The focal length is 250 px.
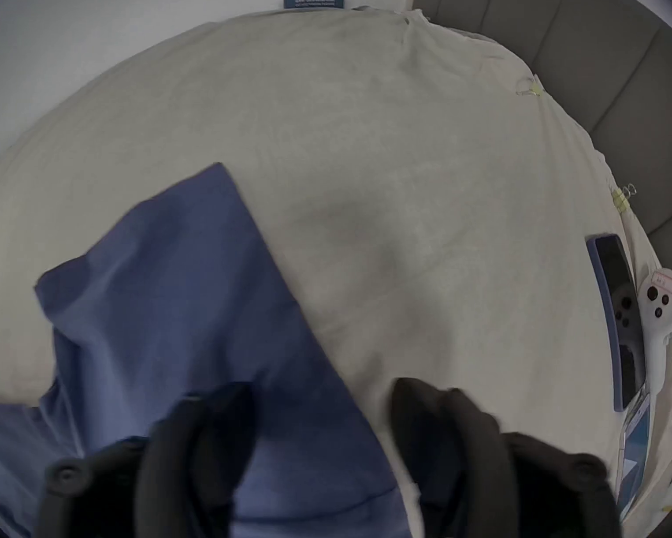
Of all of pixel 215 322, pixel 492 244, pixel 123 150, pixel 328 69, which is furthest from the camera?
pixel 328 69

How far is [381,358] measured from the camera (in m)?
0.11

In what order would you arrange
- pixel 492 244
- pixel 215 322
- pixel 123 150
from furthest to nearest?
pixel 123 150
pixel 492 244
pixel 215 322

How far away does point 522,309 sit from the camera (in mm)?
120

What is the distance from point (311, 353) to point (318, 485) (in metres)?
0.07

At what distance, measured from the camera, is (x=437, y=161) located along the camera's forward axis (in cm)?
15.7

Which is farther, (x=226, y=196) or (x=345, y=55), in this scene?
(x=345, y=55)

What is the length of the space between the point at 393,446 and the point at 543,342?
108 mm

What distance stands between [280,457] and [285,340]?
6.1 cm

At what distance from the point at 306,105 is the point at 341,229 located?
0.409 feet

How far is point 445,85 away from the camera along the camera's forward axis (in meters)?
0.21

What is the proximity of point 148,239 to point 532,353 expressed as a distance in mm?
236

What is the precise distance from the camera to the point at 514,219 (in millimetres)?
142

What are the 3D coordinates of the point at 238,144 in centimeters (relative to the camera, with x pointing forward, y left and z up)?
(15.8, 6.9, 9.0)

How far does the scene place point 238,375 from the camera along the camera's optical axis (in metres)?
0.10

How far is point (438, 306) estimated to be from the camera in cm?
12.0

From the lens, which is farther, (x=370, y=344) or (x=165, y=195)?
(x=165, y=195)

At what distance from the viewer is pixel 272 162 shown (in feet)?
0.49

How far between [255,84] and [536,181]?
27.2 cm

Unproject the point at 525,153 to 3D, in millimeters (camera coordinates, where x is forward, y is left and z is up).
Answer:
(171, -175, 106)

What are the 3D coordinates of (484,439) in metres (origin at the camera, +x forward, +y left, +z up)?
(0.052, -0.042, -0.048)

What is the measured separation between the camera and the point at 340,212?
5.40 inches

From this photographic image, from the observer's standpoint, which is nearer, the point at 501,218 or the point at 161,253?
the point at 161,253
